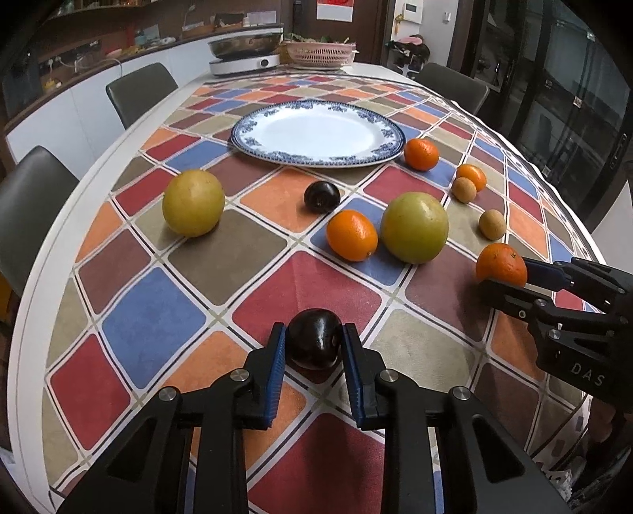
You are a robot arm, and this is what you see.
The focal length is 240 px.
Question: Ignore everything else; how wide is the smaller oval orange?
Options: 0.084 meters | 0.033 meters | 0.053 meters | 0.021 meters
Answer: 0.033 meters

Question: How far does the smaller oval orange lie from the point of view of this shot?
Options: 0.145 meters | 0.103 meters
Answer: 0.145 meters

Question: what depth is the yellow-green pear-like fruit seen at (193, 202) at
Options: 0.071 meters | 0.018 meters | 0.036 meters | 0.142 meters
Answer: 0.142 meters

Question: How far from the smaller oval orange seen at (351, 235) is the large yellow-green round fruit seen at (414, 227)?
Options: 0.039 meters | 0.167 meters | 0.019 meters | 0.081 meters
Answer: 0.039 meters

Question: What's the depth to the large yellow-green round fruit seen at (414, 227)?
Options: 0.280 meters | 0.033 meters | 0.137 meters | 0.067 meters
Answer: 0.137 meters

